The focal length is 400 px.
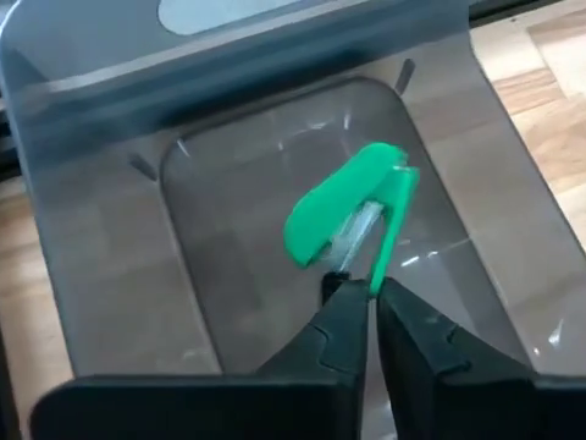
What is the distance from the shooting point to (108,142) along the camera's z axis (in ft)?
0.624

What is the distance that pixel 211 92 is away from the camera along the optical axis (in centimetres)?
18.4

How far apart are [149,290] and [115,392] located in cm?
14.7

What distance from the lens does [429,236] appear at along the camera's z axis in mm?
173

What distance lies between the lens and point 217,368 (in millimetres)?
165

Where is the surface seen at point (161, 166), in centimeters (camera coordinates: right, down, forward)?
(-6.0, -2.5, 19.1)

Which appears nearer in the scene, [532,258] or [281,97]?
[532,258]

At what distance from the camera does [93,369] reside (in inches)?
6.65

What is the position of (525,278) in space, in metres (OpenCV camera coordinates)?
(0.103, 0.026, 0.165)

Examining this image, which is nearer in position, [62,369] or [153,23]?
[153,23]

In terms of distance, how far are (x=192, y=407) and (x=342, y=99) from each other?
178 mm

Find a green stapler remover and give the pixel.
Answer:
(350, 220)

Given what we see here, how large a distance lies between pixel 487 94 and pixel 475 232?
73mm

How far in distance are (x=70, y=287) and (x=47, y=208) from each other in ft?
0.127

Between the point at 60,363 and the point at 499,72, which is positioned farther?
the point at 499,72

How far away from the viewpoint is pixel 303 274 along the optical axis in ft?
0.564

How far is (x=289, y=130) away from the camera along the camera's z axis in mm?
192

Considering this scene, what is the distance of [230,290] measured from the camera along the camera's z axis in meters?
0.173
